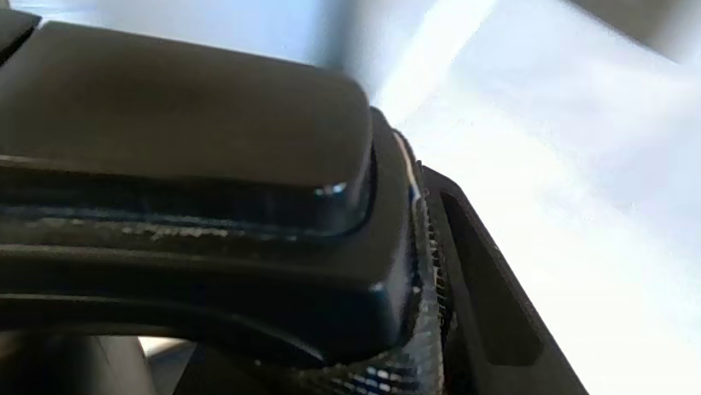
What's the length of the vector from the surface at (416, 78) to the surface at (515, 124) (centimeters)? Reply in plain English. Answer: The estimated distance from the surface at (515, 124) to the surface at (416, 78) is 10.8 centimeters.
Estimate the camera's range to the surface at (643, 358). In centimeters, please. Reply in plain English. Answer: In camera coordinates, the surface at (643, 358) has a depth of 39.0 centimeters.
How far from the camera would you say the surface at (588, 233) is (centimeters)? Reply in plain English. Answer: The distance between the lens and the surface at (588, 233) is 39.6 centimeters.
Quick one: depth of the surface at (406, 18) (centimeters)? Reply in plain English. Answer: From the lens, the surface at (406, 18) is about 47.3 centimeters away.
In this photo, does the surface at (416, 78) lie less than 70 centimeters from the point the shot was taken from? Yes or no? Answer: Yes.
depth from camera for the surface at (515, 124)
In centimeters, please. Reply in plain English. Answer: The camera is separated from the surface at (515, 124) by 41.9 centimeters.
